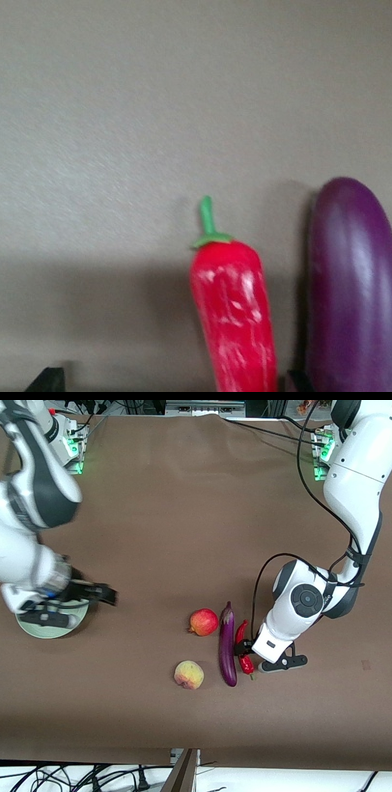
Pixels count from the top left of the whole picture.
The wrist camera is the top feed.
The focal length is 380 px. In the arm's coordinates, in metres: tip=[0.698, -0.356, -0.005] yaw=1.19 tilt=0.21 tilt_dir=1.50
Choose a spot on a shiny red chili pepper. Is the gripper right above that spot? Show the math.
Shiny red chili pepper: pixel (236, 328)
Going straight down, the gripper lands at: (176, 375)
Offset right in the picture ~ 0.021 m
Offset up in the picture ~ 0.027 m
Picture right, in the arm's axes = (cos(yaw), sin(yaw)) = (cos(1.19), sin(1.19)) = (0.372, 0.928)
Picture up, in the arm's axes = (-sin(yaw), cos(yaw)) = (-0.928, 0.372)
Move = offset right * picture right + offset up * picture up = 0.021 * (0.372, 0.928) + 0.027 * (-0.928, 0.372) = (-0.017, 0.030) m
Goal = tip + move = (0.698, -0.356) + (-0.017, 0.030) = (0.681, -0.326) m
Length of the move = sqrt((-0.017)**2 + 0.030**2) = 0.034 m
Lined up (within 0.02 m)? 0.034 >= 0.02, so no
